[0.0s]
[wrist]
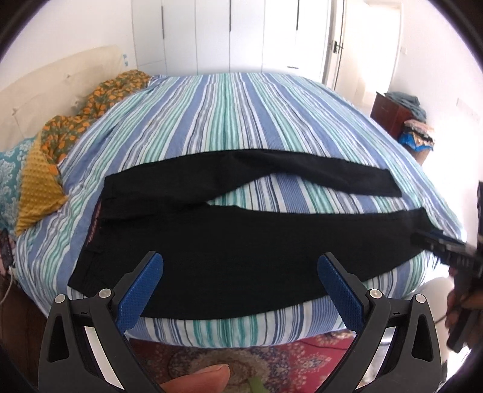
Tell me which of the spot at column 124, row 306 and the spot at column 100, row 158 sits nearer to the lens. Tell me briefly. The spot at column 124, row 306, it seems.
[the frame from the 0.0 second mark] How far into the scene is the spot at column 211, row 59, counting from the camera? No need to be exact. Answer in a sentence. Its depth is about 170 centimeters.
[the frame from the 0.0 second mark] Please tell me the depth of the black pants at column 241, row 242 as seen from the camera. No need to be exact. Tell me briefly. 32 centimeters or so.
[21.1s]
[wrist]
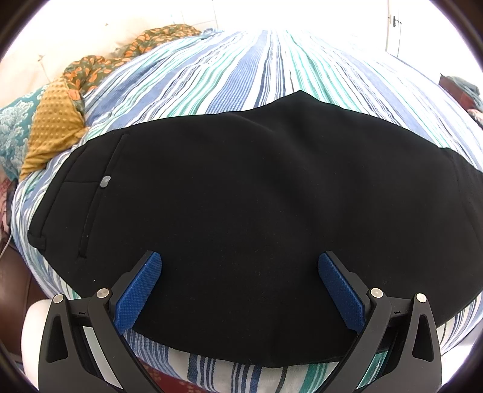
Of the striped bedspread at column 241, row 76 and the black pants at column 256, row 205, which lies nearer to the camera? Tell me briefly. Going with the black pants.
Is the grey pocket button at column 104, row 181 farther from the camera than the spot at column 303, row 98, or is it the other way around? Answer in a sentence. That would be the spot at column 303, row 98.
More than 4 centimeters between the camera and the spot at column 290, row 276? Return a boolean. true
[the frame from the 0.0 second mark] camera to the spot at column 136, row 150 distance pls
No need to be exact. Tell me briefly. Roughly 52 centimeters from the viewpoint.
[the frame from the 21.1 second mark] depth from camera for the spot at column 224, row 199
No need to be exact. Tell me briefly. Depth: 12 centimeters.
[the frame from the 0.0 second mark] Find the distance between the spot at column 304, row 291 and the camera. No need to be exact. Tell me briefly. 25 centimeters, roughly.
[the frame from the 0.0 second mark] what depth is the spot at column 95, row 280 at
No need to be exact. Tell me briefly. Roughly 24 centimeters from the viewpoint.
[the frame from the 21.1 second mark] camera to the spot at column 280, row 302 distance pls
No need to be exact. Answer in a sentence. Its depth is about 9 centimeters.
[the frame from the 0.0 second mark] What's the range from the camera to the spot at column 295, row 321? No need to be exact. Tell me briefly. About 22 centimeters.
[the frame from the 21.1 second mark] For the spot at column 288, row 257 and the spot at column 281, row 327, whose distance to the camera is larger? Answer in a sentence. The spot at column 288, row 257 is the farther one.
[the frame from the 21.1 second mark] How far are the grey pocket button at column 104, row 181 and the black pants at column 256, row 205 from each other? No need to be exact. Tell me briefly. Somewhere around 13 centimeters.
